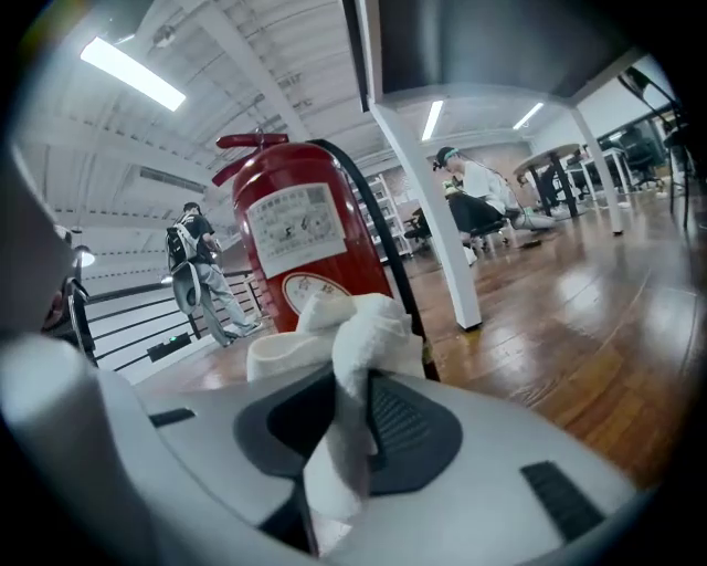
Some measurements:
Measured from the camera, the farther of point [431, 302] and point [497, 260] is point [497, 260].
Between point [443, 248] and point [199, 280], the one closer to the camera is point [443, 248].
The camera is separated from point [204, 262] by 1293 mm.
